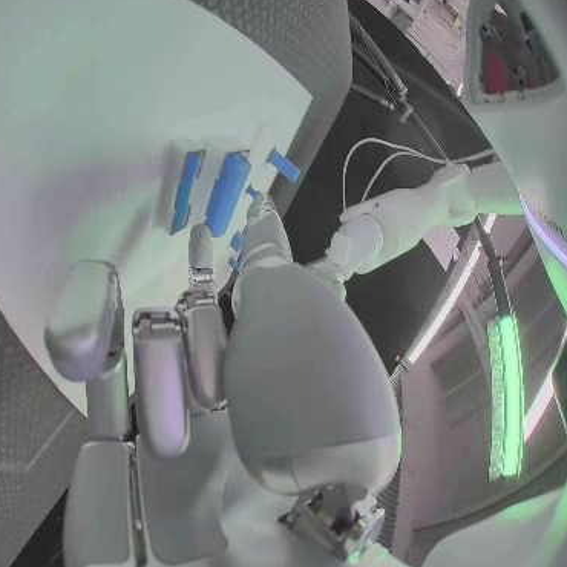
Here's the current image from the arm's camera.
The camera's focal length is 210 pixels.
### In this picture, how far from the camera is point <350, 97>?
62 cm

### In this picture, how far from the camera is point <198, 121>?
11 cm

### In this picture, how far from the camera is point <178, 155>?
10 cm

### In this picture, how far from the camera is point <123, 123>?
6 cm

### In this picture, how far from the camera is point <109, 123>?
6 cm

### In this picture, how far from the camera is point <141, 104>?
7 cm

